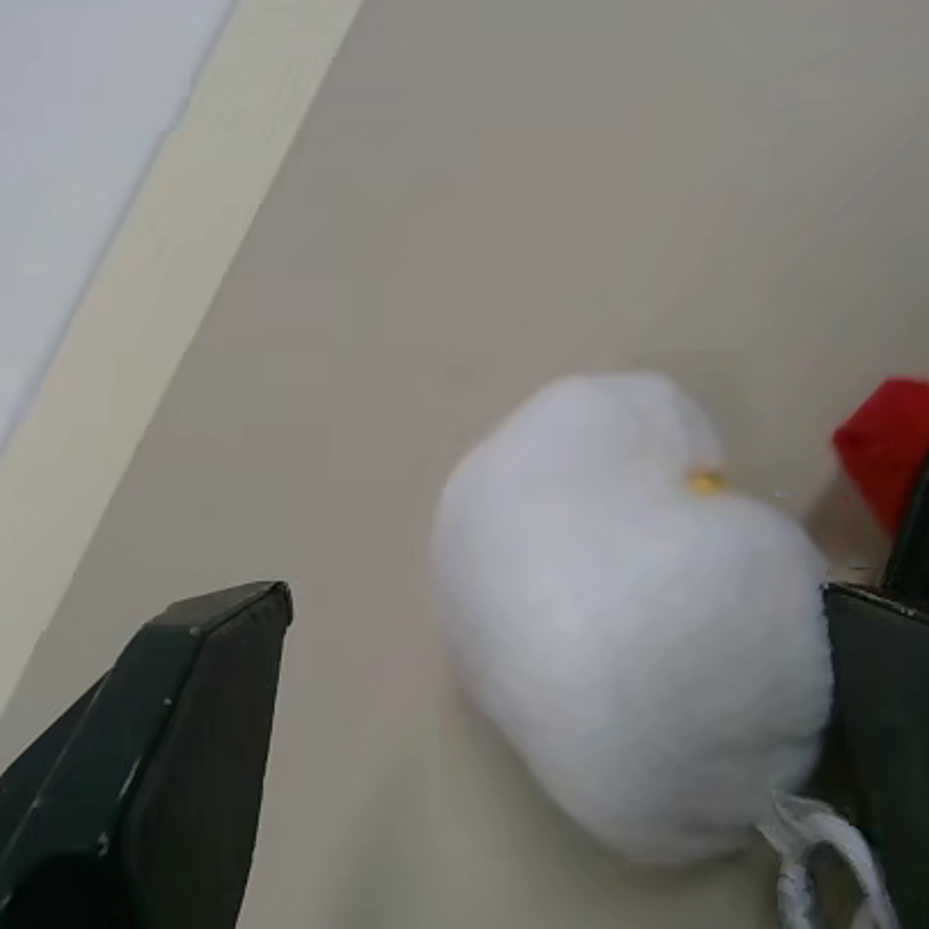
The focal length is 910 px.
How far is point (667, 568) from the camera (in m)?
0.106
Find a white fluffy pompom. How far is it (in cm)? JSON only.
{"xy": [632, 673], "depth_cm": 10.4}
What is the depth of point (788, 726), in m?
0.103
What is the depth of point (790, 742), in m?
0.103
